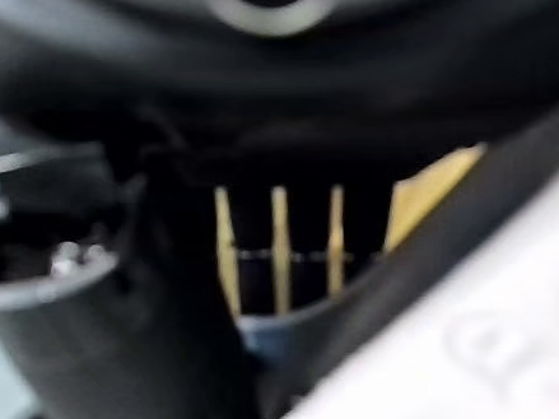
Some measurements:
the point at (87, 10) depth from viewpoint - 4.7 cm
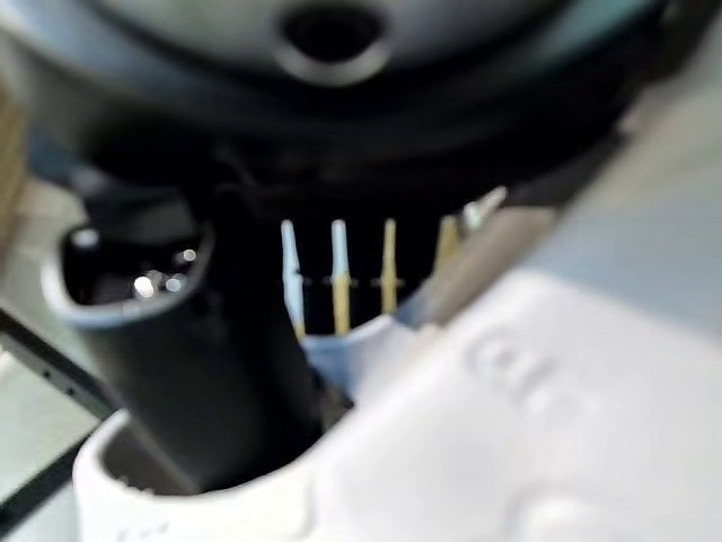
the point at (433, 351) depth from viewpoint - 6.3 cm
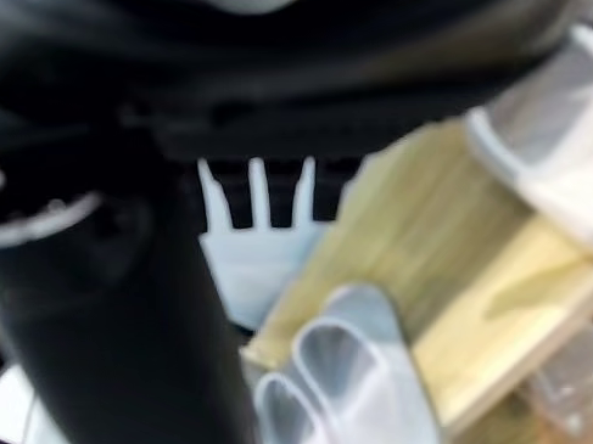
the point at (136, 380) depth from viewpoint - 6.2 cm
